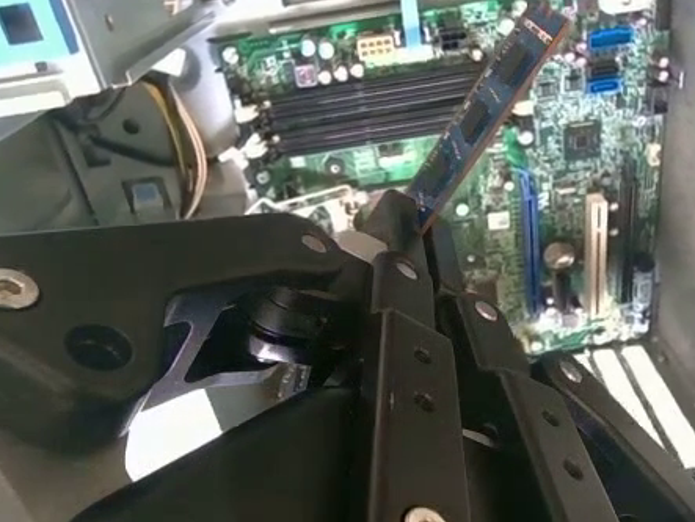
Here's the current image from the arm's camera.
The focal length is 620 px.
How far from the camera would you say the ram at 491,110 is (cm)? 13.9 cm
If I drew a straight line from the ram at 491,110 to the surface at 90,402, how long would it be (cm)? 10.6 cm
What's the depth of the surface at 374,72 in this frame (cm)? 33.9 cm
